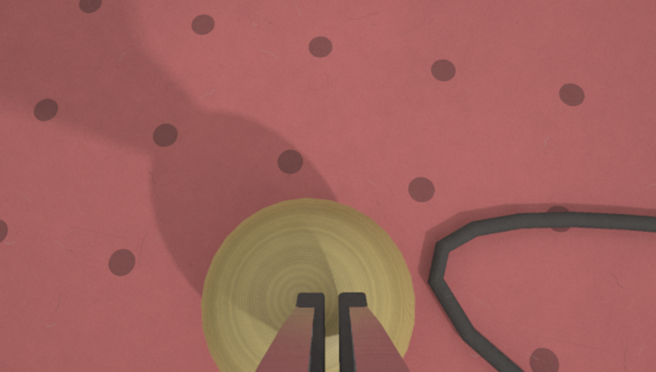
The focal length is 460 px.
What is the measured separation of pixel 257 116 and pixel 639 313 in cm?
17.1

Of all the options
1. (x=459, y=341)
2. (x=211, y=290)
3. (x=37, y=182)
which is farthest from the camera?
(x=37, y=182)

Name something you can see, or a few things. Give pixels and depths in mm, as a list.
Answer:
- ball (294, 265): 120 mm

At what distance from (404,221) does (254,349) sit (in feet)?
0.298

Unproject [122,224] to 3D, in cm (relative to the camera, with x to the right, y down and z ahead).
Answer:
(-8.5, 1.6, 19.1)

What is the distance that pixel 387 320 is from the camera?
12.4 centimetres

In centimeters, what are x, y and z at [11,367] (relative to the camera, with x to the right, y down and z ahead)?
(-12.1, 6.9, 17.8)

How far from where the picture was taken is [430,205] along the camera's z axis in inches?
7.48

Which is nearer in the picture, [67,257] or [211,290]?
[211,290]

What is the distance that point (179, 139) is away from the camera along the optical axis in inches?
7.90

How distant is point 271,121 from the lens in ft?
0.662

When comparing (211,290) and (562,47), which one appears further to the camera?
(562,47)

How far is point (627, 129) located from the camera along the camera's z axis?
19.7 cm

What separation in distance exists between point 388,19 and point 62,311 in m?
0.185

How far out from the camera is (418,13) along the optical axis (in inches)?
8.43

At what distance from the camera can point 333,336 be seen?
0.381ft

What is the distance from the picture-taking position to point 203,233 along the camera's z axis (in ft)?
0.622

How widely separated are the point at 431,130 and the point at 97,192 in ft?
0.472
